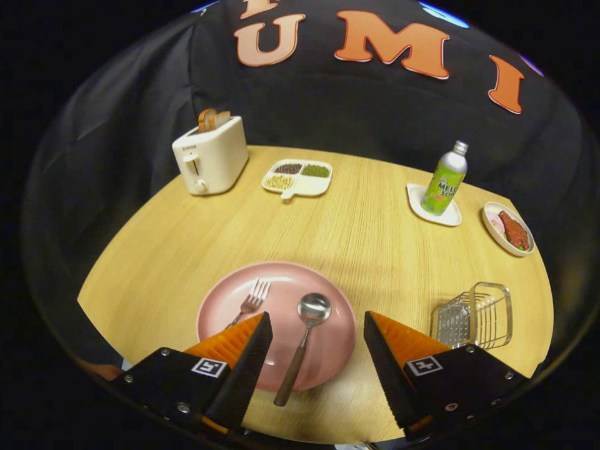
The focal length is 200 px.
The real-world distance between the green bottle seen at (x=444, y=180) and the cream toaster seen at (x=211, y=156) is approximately forty-eight centimetres.
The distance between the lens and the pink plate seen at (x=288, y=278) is twenty-eight centimetres.
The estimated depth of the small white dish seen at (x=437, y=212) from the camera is thirty-eight centimetres.
